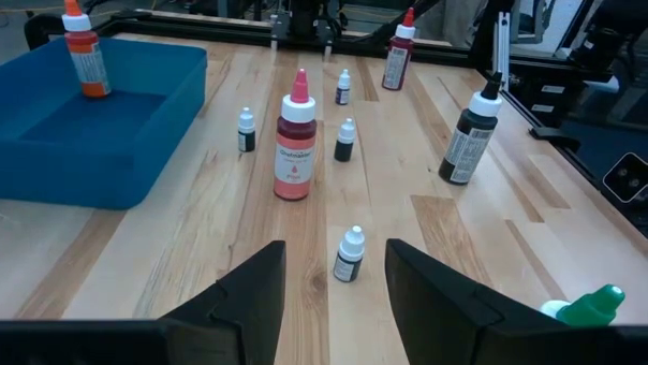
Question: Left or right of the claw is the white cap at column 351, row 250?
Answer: right

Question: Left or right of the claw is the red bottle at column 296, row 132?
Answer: left

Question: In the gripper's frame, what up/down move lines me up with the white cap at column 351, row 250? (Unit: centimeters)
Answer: 6.7 cm down

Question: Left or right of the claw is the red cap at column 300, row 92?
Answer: left

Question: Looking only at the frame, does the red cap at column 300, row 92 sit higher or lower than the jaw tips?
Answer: higher

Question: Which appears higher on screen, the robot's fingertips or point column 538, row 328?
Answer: the robot's fingertips

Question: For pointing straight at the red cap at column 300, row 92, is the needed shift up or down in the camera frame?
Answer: up

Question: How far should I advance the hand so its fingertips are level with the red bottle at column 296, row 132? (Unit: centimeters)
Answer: about 19.6 cm

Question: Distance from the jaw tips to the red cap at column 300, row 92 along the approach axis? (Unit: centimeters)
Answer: about 19.8 cm

